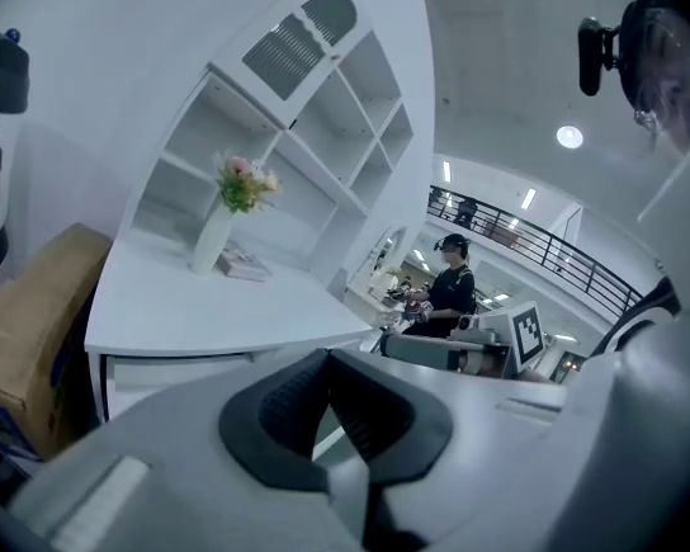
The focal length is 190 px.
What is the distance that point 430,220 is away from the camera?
4531 mm

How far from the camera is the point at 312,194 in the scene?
3.417 feet

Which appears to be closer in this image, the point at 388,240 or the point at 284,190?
the point at 284,190

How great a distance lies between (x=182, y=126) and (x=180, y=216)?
0.345 m

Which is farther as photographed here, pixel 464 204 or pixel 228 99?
pixel 464 204

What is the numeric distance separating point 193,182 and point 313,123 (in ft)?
2.088

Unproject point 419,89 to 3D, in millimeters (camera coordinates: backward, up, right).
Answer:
(-1159, 1574, 678)

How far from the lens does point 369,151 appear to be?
2.743ft

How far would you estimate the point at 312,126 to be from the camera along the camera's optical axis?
781 millimetres

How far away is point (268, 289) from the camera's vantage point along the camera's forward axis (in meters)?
0.678

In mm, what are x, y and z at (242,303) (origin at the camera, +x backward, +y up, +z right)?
(-493, -83, -284)

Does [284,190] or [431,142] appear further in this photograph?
[431,142]

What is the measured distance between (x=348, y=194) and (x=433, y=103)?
5.555 feet

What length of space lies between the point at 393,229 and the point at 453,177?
4.448 m

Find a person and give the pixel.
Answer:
(450, 289)

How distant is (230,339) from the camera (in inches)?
13.65

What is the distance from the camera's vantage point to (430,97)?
1332 millimetres

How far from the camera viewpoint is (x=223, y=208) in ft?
1.423
